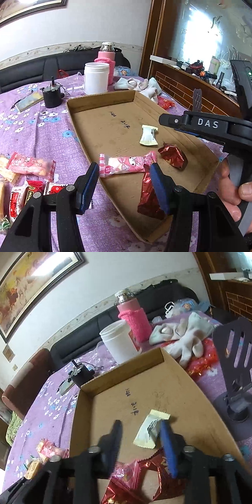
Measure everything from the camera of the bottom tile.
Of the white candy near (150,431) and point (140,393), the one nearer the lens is the white candy near (150,431).
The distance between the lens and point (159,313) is 48 inches.
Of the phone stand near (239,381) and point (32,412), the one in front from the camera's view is the phone stand near (239,381).
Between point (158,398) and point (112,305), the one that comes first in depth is point (158,398).
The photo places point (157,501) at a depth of 4 inches.
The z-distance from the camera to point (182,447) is 3 inches.
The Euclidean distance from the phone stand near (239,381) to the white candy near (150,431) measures 5 inches.
